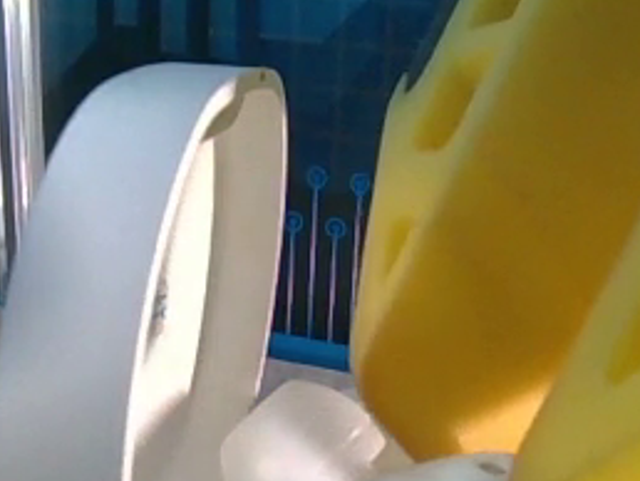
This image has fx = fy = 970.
Prompt: From the camera's viewpoint, is the surface at (509, 365) closer in than the surface at (207, 13)? Reply YES or NO.
Response: YES.

Prompt: What depth would a depth sensor at the camera report for the surface at (8, 219)? Reply in plain English.
Response: Somewhere near 33.7 inches.

Prompt: Identify the one closer to the camera: the surface at (132, 60) or the surface at (457, 33). Reply in plain English.
Response: That would be the surface at (457, 33).

Prompt: Need depth of the surface at (162, 40) from the camera. Reply in plain English.
Response: Depth: 31.3 inches.

Prompt: In this picture, how far from the camera is the surface at (388, 256)? Reply in plain English.
Response: I'd say 3.3 inches.

Prompt: What is the direct line distance between the surface at (509, 365) and the surface at (388, 256)? Reply in plain English.
Response: Around 0.5 inches, point to point.

Prompt: Give an estimate of the distance between the surface at (162, 40) and the surface at (132, 60). Reply in plain English.
Response: roughly 1.3 inches

Prompt: Taking depth into account, what's the distance between the surface at (457, 33) and the surface at (8, 219)? Reply in plain English.
Response: 31.9 inches

